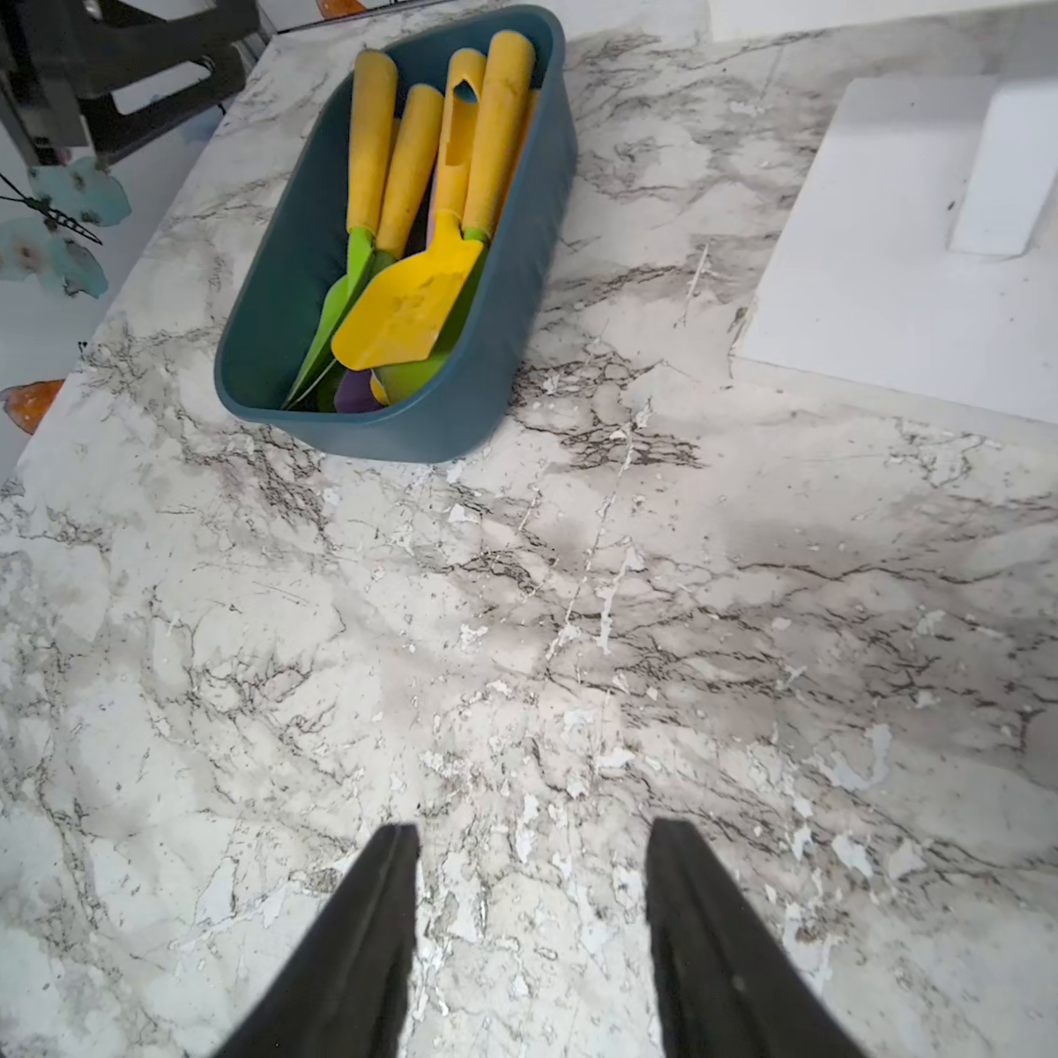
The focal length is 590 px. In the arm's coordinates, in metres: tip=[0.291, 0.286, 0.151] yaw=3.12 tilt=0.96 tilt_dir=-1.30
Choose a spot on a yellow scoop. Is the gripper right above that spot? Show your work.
Yellow scoop: pixel (391, 328)
Where the gripper would land: (667, 843)
Gap right in the image ≈ -0.110 m
Gap up in the image ≈ 0.220 m
Image right, in the arm's axes = (cos(yaw), sin(yaw)) = (cos(3.12), sin(3.12)) = (-1.000, 0.022)
Image up, in the arm's axes = (-sin(yaw), cos(yaw)) = (-0.022, -1.000)
Move = gap right × image right + gap up × image up = -0.110 × (-1.000, 0.022) + 0.220 × (-0.022, -1.000) = (0.105, -0.222) m
Goal = tip + move = (0.291, 0.286) + (0.105, -0.222) = (0.396, 0.064) m
Length of the move = √(0.105² + (-0.222)²) = 0.246 m
Lined up (within 0.02 m)? 0.246 ≥ 0.02, so no
